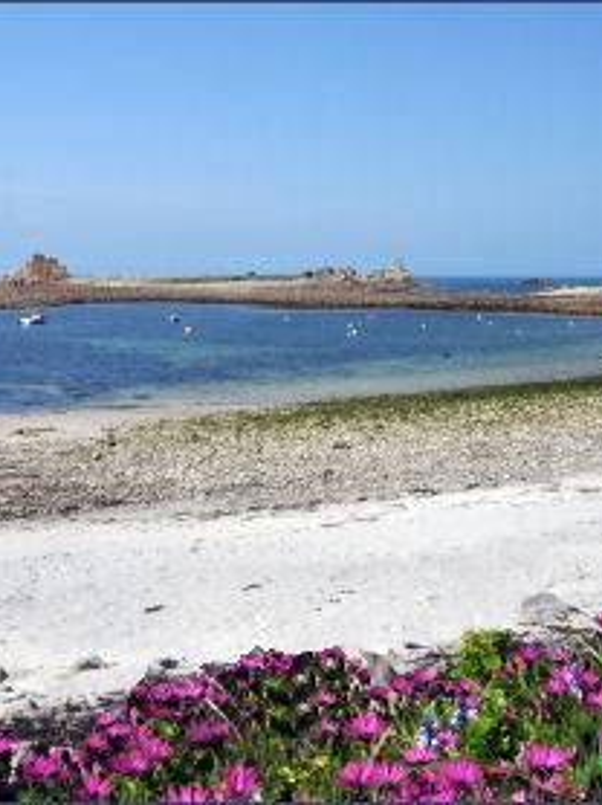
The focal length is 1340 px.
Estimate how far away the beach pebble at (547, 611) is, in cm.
978.5
